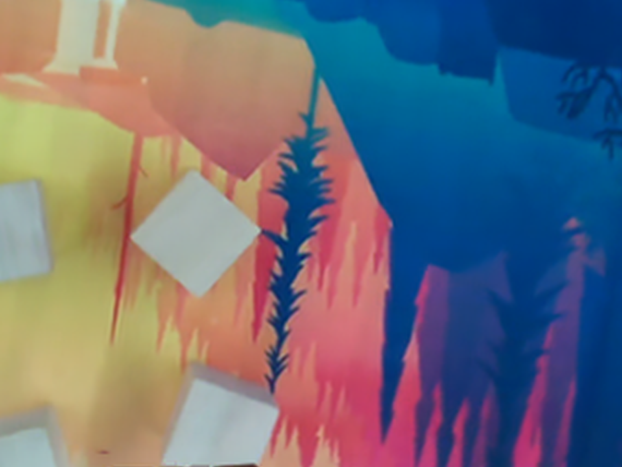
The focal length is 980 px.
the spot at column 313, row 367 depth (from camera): 35.2 centimetres
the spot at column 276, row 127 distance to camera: 34.3 centimetres
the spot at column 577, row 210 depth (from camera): 36.3 centimetres
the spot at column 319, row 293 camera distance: 35.0 centimetres
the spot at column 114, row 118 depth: 33.3 centimetres
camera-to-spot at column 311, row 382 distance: 35.2 centimetres
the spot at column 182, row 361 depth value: 34.4 centimetres
